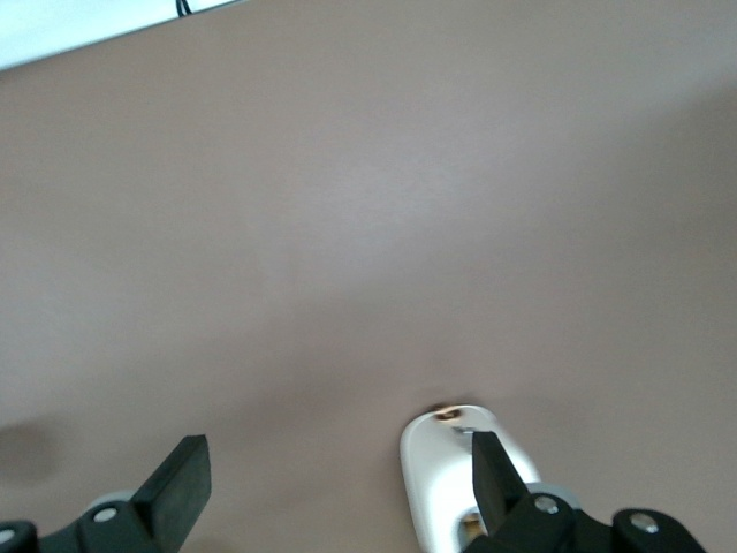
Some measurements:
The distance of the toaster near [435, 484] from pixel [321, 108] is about 483 mm.
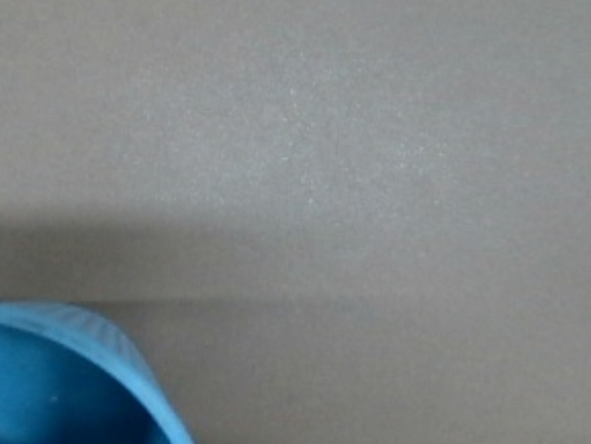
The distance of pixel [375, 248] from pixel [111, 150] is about 80 mm.
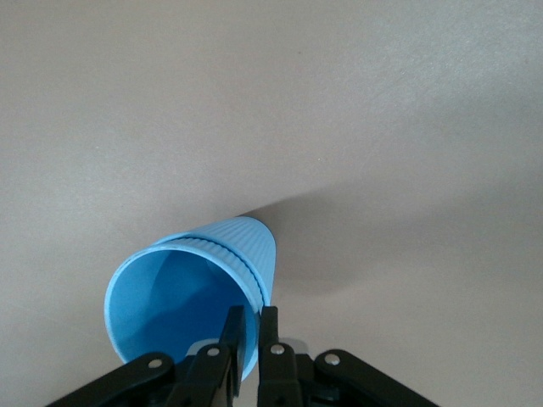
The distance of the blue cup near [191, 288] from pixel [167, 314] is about 31 mm.
